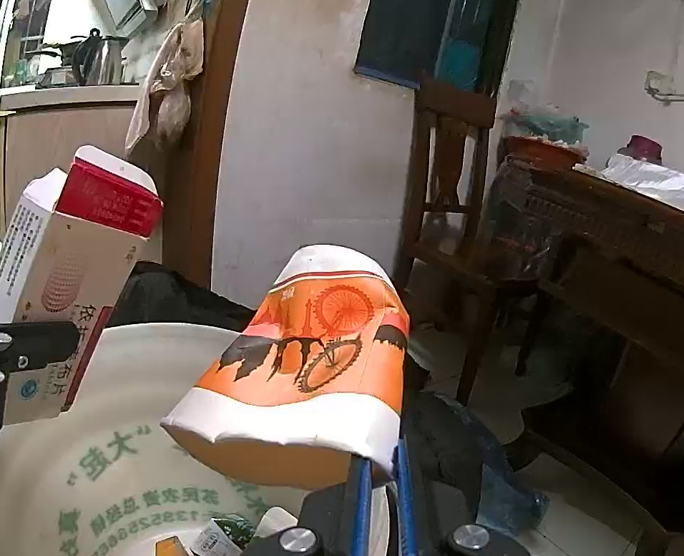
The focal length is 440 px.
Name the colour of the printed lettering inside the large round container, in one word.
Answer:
Green
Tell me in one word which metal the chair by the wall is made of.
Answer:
Wood
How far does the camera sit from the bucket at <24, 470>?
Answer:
Roughly 21.6 cm
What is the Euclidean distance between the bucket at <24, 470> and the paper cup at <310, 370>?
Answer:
Roughly 23.8 cm
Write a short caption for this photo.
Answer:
Gripper holding a crumpled paper cup over a bin
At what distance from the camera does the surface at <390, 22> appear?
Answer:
Roughly 117.6 cm
